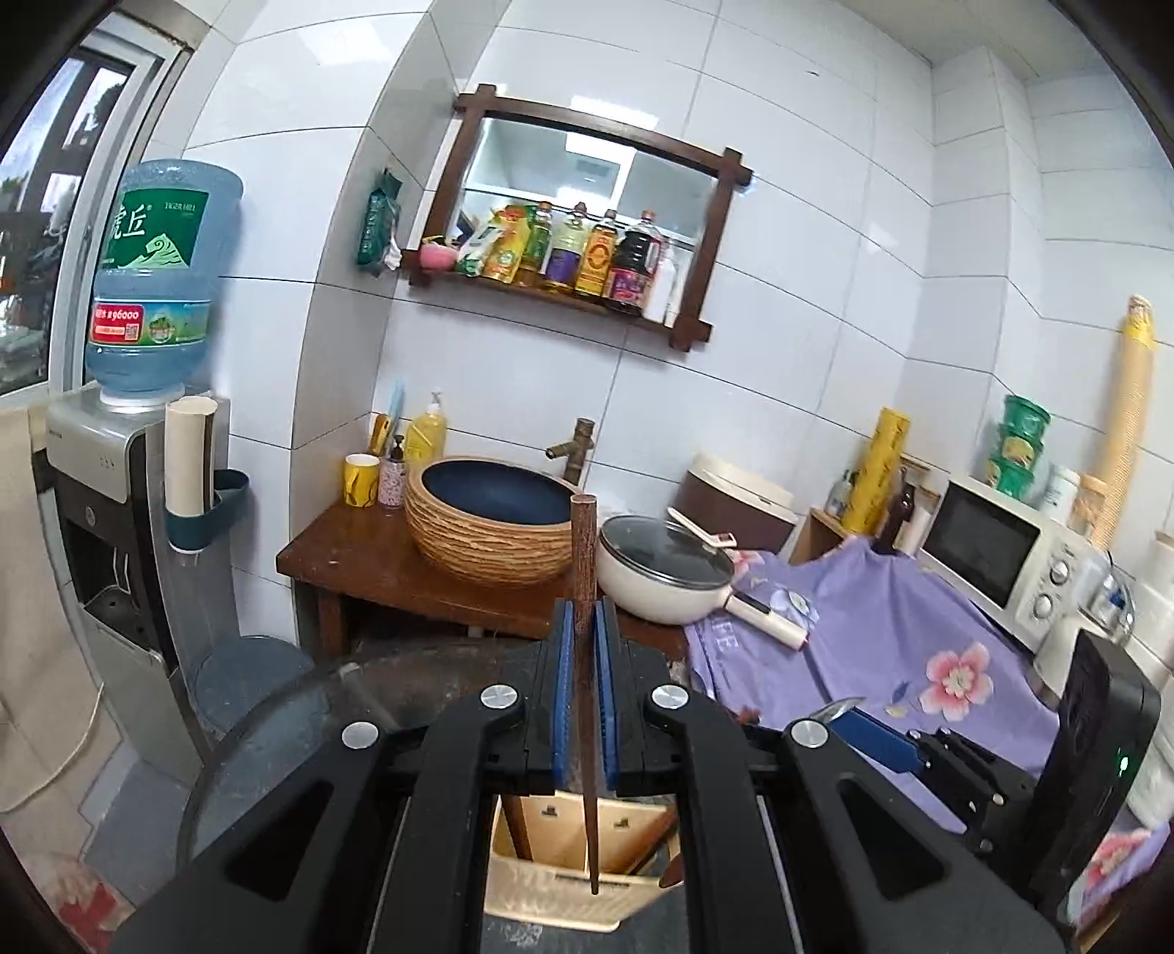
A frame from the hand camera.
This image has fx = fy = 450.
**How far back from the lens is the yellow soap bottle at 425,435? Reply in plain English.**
The distance from the camera to the yellow soap bottle at 425,435 comes out to 103.3 cm.

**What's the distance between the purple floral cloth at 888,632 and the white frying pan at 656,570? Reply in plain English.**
The vector from the purple floral cloth at 888,632 to the white frying pan at 656,570 has a length of 57.3 cm.

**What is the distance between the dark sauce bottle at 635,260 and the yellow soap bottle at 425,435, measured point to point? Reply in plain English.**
From the dark sauce bottle at 635,260 to the yellow soap bottle at 425,435 it is 63.9 cm.

